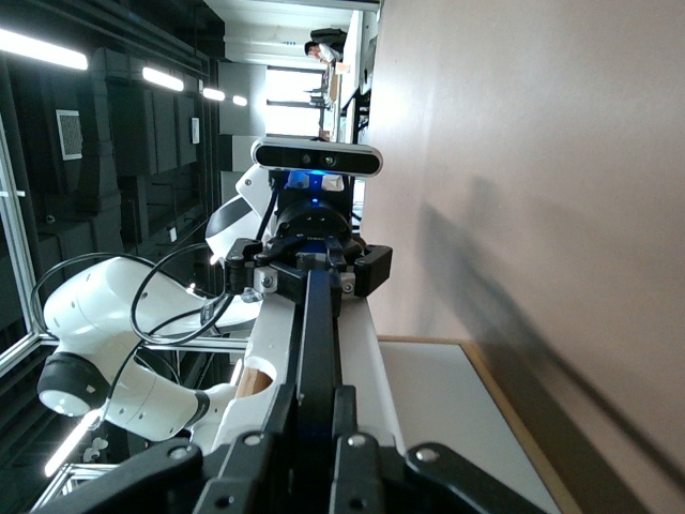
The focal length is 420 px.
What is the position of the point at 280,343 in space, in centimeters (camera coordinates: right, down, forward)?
(-3.6, 4.8, 23.5)

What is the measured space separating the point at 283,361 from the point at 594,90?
0.233 metres

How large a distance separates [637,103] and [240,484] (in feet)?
0.786

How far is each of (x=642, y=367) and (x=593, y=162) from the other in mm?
115

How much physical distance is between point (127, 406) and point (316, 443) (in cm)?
66.3

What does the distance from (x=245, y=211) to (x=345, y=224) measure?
0.501 ft

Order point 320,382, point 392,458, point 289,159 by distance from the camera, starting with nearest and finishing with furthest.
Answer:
point 392,458, point 320,382, point 289,159

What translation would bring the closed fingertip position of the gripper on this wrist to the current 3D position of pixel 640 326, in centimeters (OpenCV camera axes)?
(15.1, -2.8, 3.2)

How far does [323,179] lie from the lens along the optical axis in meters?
0.351

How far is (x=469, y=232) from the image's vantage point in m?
0.422

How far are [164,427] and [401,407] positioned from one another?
598mm

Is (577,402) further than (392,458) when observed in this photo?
Yes

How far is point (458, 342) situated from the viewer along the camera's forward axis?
40.0 centimetres

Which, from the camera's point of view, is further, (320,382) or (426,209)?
(426,209)

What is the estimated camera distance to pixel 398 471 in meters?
0.111

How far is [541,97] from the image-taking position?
0.295 meters

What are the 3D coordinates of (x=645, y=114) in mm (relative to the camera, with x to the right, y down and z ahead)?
(145, -70, 198)

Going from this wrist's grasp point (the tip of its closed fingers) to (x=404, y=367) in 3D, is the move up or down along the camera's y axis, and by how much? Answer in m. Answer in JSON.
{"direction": "down", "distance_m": 0.032}

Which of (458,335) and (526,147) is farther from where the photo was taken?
(458,335)

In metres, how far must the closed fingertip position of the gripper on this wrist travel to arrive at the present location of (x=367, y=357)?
0.061

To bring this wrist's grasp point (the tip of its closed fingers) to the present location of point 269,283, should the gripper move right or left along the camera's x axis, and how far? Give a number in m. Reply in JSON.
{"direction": "left", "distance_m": 0.042}

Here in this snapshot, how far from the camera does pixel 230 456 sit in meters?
0.111

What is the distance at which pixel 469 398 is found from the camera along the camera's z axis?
1.027 feet

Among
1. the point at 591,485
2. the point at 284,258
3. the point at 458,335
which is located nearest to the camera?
the point at 591,485

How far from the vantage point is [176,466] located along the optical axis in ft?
0.343

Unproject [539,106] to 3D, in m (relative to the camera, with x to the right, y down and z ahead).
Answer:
(0.140, -0.110, 0.296)

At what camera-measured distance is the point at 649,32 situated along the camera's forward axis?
199 millimetres
